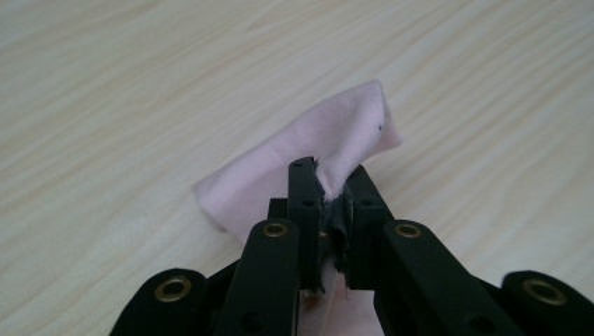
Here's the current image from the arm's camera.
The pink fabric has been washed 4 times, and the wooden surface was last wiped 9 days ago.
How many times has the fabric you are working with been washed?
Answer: It has been washed 4 times.
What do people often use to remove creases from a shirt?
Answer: An iron
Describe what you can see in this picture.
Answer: A black gripper with brass-coloured pivots is pinching a soft, pale pink piece of cloth above a light wood-grain surface.
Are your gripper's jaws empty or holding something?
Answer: They are closed on a piece of pale fabric.
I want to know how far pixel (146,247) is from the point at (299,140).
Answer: 89 mm
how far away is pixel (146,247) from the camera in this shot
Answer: 146 mm
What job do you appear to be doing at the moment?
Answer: Picking up or handling a cloth
